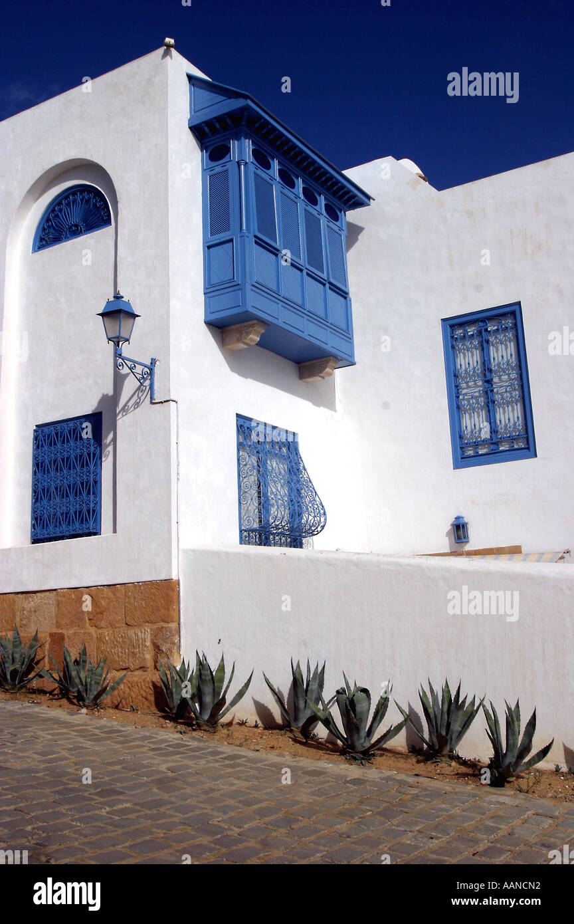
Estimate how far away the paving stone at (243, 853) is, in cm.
391.6
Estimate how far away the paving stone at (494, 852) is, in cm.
407.4
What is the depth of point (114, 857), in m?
3.756
